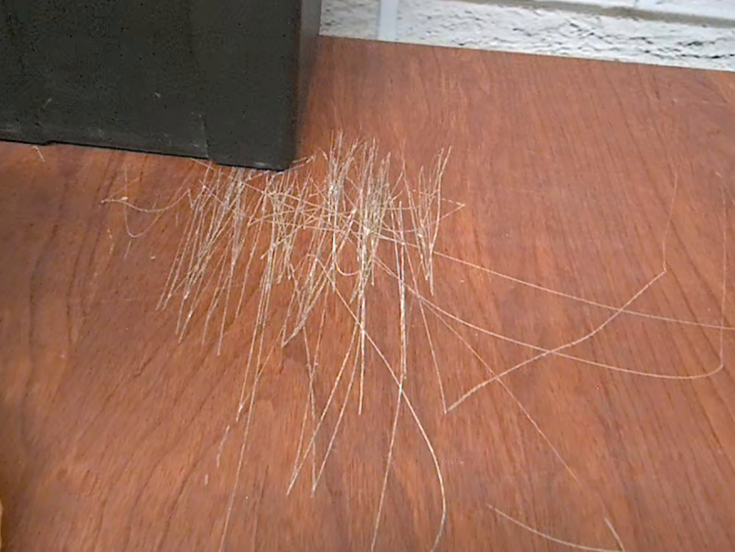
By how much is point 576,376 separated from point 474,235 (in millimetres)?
78

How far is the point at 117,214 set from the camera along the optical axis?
0.27m

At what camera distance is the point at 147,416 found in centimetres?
20.3

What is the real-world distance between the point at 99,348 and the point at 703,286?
249 millimetres

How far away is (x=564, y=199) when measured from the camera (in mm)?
305

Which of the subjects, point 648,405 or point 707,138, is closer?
point 648,405

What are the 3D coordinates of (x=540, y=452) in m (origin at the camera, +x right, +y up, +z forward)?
(0.058, -0.056, 0.206)

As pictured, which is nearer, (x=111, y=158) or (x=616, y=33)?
(x=111, y=158)

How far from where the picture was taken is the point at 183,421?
20.3 centimetres

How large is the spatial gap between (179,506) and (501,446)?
105 millimetres

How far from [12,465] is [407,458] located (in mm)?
123

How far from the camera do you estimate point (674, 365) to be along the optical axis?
238mm

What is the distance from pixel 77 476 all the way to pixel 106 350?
0.151 feet

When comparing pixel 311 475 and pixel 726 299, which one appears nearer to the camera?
pixel 311 475

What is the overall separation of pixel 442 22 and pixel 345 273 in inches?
10.37

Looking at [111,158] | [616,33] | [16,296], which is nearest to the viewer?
[16,296]

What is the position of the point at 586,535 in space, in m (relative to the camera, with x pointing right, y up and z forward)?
(0.067, -0.075, 0.187)

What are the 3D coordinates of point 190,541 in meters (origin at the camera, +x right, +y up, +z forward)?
(-0.051, -0.072, 0.176)

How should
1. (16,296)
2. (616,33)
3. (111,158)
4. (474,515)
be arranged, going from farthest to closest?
(616,33)
(111,158)
(16,296)
(474,515)

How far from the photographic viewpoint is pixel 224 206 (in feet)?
0.90

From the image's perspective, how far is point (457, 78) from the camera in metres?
0.36

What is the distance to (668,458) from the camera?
0.21 meters

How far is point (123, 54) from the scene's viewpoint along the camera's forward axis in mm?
252
